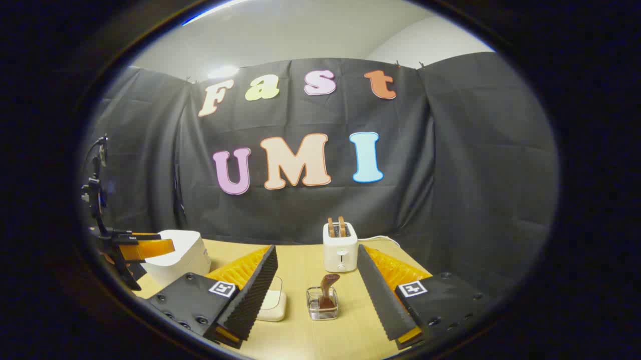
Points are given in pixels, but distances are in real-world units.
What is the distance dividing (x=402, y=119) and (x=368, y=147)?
0.280 meters

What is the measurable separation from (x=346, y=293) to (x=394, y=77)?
1.201 meters

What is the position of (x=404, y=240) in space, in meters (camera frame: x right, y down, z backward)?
(0.430, 0.328, -0.697)

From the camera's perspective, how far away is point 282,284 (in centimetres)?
44.2

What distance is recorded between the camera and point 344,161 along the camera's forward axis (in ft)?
2.374

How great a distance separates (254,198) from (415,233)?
0.842 metres

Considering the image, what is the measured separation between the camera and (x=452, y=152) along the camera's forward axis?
61.8cm

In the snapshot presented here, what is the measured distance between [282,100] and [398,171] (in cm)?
71.0

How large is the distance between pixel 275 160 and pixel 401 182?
1.994 feet

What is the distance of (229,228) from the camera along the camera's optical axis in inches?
28.85

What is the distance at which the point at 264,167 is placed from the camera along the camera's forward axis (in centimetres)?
73.9

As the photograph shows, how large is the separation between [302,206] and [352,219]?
0.802 ft

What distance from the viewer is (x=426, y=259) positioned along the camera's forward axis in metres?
0.686

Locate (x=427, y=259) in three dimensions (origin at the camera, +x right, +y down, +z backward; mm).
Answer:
(616, 492, -685)

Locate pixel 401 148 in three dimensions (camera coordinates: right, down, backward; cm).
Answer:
(39.4, -19.7, -70.1)

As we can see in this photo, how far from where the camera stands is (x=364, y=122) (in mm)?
716

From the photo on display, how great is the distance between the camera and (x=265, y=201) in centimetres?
74.1

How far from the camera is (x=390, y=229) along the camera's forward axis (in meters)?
0.714
